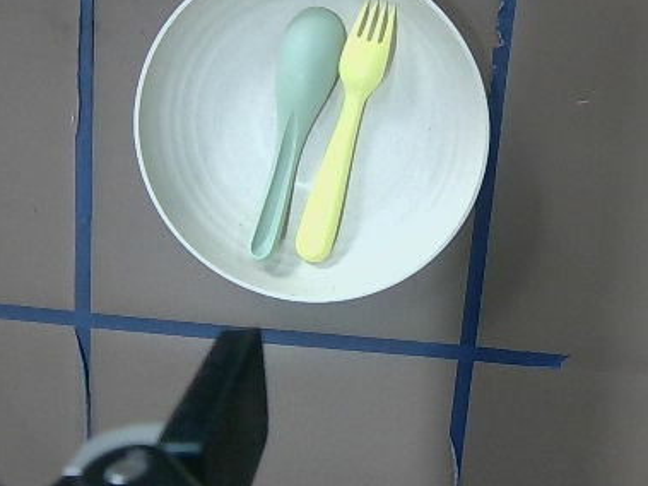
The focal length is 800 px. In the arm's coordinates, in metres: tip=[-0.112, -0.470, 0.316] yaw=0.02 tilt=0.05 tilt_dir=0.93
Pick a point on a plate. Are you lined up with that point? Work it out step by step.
Plate: pixel (207, 124)
Spot straight below the gripper: (461, 134)
Gap right in the picture ~ -0.146 m
Gap up in the picture ~ 0.007 m
Picture right, in the arm's axes = (cos(yaw), sin(yaw)) = (cos(0.02), sin(0.02)) = (1.000, 0.020)
Picture up, in the arm's axes = (-sin(yaw), cos(yaw)) = (-0.020, 1.000)
Move = gap right * picture right + gap up * picture up = -0.146 * (1.000, 0.020) + 0.007 * (-0.020, 1.000) = (-0.146, 0.004) m
Target = tip + move = (-0.112, -0.470) + (-0.146, 0.004) = (-0.258, -0.466) m
Length of the move = sqrt((-0.146)**2 + 0.004**2) = 0.146 m
Lined up (within 0.02 m)? 0.146 >= 0.02, so no
